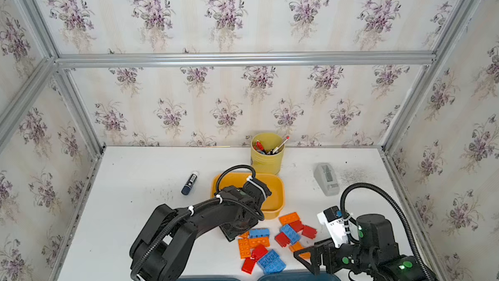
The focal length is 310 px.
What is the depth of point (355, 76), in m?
1.07
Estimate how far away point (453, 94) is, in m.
0.95
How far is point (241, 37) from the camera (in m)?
0.96
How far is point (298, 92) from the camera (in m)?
1.11
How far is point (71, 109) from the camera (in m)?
1.06
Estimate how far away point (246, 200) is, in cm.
71.9
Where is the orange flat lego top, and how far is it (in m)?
(291, 217), 1.019 m
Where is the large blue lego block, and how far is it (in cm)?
(269, 261), 91.1 cm
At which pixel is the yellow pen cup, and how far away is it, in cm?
(267, 148), 109.7 cm
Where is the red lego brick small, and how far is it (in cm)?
(248, 264), 91.4 cm
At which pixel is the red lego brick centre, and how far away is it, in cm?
(259, 251), 93.3 cm
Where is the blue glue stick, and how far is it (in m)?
(190, 181), 1.095 m
